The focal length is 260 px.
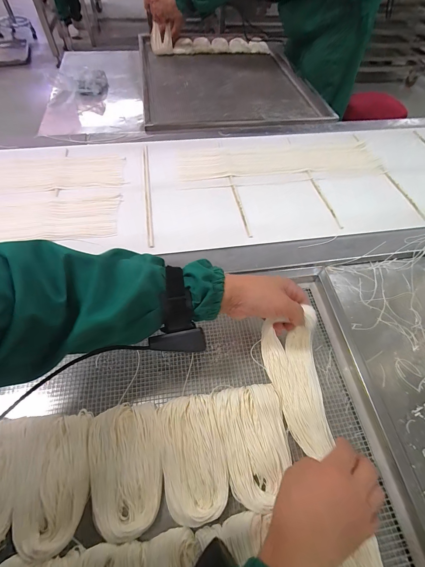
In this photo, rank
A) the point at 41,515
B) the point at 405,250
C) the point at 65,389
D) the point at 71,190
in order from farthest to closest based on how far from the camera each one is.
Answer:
the point at 71,190, the point at 405,250, the point at 65,389, the point at 41,515

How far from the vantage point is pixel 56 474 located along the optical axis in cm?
33.3

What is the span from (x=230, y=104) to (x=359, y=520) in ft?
3.589

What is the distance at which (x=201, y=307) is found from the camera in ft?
1.059

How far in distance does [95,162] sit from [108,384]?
0.552m

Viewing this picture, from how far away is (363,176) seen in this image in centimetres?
67.2

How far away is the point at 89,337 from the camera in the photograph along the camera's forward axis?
29.1 cm

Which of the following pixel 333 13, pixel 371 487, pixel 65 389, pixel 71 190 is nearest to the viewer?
pixel 371 487

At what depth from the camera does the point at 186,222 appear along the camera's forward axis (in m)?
0.566

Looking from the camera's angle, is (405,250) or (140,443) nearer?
(140,443)

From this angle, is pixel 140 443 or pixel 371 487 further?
pixel 140 443

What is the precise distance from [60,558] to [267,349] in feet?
1.151

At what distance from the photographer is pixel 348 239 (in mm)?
555

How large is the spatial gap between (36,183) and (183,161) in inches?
13.99

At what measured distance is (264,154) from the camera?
0.710 m

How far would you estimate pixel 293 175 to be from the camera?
2.160 feet

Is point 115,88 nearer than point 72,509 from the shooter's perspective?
No

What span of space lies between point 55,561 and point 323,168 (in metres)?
0.849

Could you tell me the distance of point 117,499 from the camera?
323 millimetres

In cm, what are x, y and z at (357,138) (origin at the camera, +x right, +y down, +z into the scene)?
(41.6, -41.5, 76.0)

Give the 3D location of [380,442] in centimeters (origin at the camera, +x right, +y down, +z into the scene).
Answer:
(23.9, 22.5, 37.6)

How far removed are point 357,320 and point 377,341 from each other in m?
0.045

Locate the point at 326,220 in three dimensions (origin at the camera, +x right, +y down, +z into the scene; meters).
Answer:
(0.247, -0.136, 0.574)
